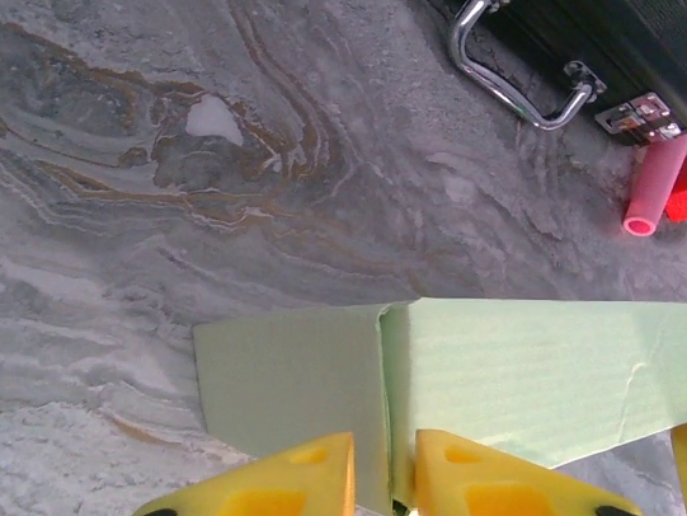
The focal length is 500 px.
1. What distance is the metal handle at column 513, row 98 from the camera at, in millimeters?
~289 millimeters
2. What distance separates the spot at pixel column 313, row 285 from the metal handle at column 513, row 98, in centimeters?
~17.5 centimeters
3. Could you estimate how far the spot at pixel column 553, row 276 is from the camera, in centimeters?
~30.1 centimeters
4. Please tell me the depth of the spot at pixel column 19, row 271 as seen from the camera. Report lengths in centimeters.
~15.1 centimeters
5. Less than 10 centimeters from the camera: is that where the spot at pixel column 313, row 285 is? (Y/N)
N
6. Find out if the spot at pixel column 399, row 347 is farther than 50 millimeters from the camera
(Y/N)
Y
